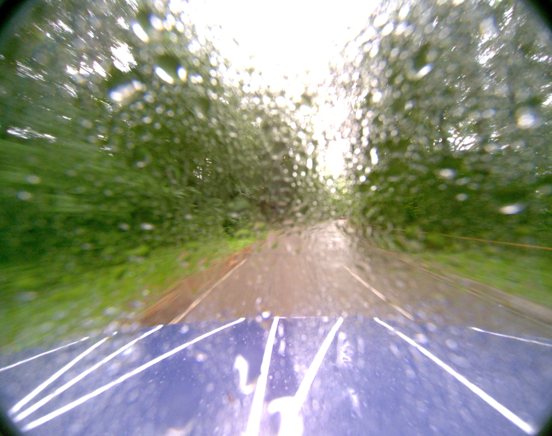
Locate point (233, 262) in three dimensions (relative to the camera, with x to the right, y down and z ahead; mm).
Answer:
(-1694, 1631, 7501)

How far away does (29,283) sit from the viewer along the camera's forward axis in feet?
11.8

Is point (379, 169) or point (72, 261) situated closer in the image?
point (72, 261)

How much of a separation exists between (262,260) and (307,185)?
124 ft

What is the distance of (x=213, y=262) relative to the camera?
6.79 metres

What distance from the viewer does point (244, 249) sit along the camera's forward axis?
1011cm

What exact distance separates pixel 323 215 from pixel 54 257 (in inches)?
2690

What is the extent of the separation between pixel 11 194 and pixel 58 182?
872 mm

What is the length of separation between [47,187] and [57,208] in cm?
69

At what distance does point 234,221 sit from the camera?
14.8m

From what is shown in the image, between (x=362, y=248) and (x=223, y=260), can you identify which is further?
(x=362, y=248)

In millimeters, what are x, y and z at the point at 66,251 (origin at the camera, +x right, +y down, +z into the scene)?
(-4986, 745, 4592)

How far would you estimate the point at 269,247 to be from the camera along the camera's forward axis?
10.9 meters

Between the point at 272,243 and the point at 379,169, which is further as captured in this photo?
the point at 379,169

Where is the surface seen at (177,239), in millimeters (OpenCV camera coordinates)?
(-4897, 936, 9558)

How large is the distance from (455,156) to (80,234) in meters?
23.2

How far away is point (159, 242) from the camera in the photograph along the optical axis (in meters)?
7.36

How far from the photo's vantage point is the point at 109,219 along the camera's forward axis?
17.0 ft

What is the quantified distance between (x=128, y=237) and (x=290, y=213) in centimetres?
2925

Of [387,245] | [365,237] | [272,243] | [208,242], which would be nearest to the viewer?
[387,245]

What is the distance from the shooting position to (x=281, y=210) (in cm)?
3880

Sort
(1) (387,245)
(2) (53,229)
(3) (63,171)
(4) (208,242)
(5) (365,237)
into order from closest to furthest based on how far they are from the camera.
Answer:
(3) (63,171), (2) (53,229), (1) (387,245), (4) (208,242), (5) (365,237)

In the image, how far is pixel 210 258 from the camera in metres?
7.22
